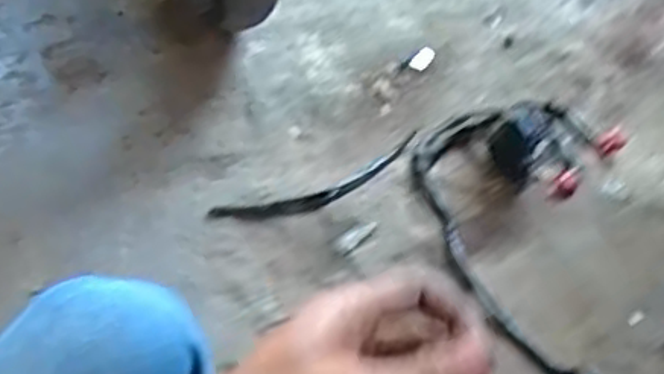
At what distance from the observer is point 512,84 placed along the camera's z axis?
112.3 centimetres

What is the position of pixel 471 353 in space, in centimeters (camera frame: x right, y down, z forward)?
(5.8, 6.9, 35.7)

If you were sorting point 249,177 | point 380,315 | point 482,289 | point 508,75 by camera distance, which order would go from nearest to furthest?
point 380,315 < point 482,289 < point 249,177 < point 508,75

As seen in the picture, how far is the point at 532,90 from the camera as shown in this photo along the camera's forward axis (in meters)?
1.113

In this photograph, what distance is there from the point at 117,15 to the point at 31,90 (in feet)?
0.545

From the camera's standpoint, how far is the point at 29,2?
1.196m

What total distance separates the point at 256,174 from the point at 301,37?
258 mm

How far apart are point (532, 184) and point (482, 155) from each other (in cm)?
6.8

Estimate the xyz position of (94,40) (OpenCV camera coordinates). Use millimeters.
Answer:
(-321, -199, 1154)

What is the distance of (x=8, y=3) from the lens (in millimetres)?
1202

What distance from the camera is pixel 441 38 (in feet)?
3.902

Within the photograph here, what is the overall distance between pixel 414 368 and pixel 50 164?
747 millimetres

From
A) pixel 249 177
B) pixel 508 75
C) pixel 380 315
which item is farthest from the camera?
pixel 508 75

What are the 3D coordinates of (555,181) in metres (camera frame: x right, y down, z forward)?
(0.263, -0.006, 1.014)

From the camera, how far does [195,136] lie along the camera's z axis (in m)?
1.034

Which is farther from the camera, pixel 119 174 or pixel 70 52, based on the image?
pixel 70 52

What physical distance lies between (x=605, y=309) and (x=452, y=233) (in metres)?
0.180

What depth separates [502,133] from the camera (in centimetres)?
99.9

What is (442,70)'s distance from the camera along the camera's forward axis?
45.42 inches

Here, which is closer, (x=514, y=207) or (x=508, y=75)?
(x=514, y=207)

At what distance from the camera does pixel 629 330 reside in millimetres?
887

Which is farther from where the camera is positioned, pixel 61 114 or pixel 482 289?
pixel 61 114

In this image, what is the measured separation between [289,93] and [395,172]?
7.33 inches
